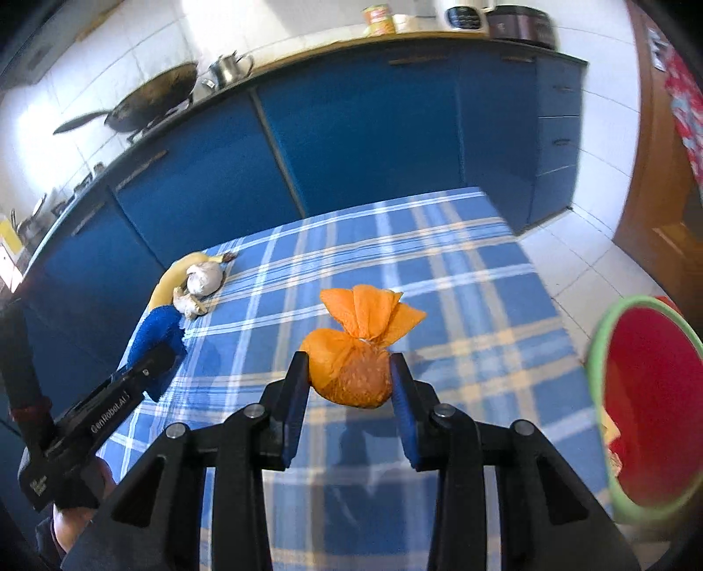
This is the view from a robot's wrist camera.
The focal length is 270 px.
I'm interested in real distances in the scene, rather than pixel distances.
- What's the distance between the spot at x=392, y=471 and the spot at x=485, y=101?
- 83.2 cm
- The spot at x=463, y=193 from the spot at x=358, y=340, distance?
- 30.5 cm
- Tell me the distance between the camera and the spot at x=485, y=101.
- 53.9 cm
